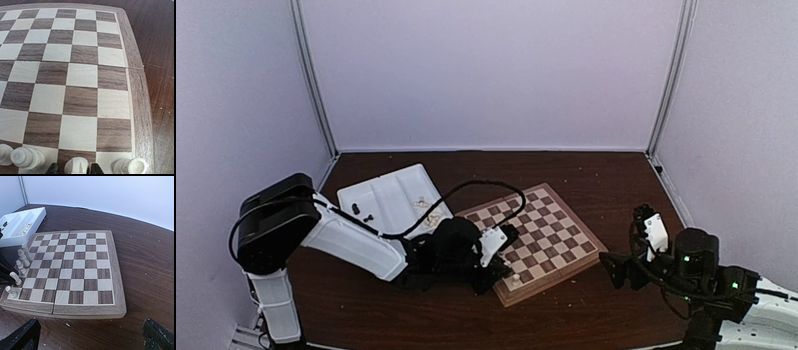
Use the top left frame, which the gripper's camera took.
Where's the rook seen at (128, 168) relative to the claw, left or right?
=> Right
